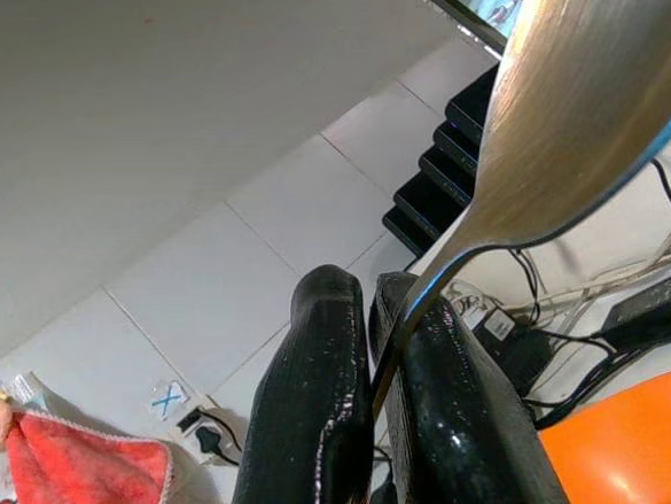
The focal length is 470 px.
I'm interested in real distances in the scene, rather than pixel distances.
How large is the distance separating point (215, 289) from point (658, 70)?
86.4 centimetres

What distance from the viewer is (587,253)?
0.56 metres

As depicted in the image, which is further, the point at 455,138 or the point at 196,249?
the point at 196,249

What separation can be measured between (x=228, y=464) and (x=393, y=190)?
633mm

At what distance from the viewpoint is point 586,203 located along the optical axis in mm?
61

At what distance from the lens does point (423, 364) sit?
0.207 ft

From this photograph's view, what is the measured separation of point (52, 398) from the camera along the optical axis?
0.76 m

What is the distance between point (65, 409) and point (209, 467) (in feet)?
0.86

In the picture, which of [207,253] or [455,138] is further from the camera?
[207,253]

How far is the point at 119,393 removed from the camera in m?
0.78

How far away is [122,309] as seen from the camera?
0.83 m

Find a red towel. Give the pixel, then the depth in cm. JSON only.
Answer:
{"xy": [80, 486], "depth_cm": 66.3}

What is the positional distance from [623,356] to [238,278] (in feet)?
2.11

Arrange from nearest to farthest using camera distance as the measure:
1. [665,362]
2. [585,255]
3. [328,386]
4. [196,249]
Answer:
[328,386], [665,362], [585,255], [196,249]

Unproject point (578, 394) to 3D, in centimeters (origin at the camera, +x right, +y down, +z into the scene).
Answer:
(27.4, 16.0, 51.0)

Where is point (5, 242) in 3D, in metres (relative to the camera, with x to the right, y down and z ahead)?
(-0.617, -0.017, 0.838)

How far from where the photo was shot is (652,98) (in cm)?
5.7

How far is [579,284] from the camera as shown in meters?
0.59
